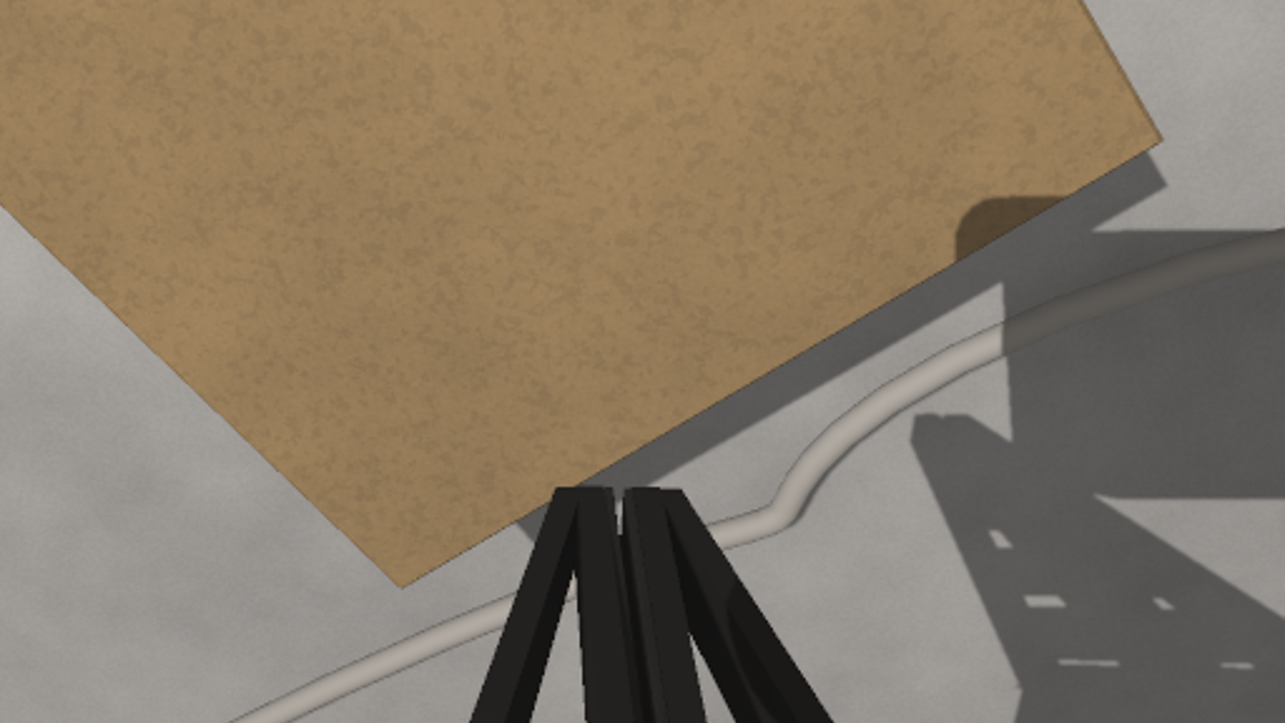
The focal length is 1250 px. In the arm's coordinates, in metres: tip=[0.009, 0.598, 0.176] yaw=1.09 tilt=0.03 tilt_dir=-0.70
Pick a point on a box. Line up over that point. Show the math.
Box: at (518, 46)
Going straight down, the gripper lands at: (570, 114)
Offset right in the picture: about -0.007 m
Offset up in the picture: about 0.010 m
Picture right, in the arm's axes = (cos(yaw), sin(yaw)) = (cos(1.09), sin(1.09)) = (0.462, 0.887)
Picture up, in the arm's axes = (-sin(yaw), cos(yaw)) = (-0.887, 0.462)
Move = offset right * picture right + offset up * picture up = -0.007 * (0.462, 0.887) + 0.010 * (-0.887, 0.462) = (-0.012, -0.002) m
Goal = tip + move = (0.009, 0.598) + (-0.012, -0.002) = (-0.003, 0.596) m
Distance to move = sqrt((-0.012)^2 + (-0.002)^2) = 0.012 m
Lined up to begin with (within 0.02 m)? 0.012 < 0.02, so yes
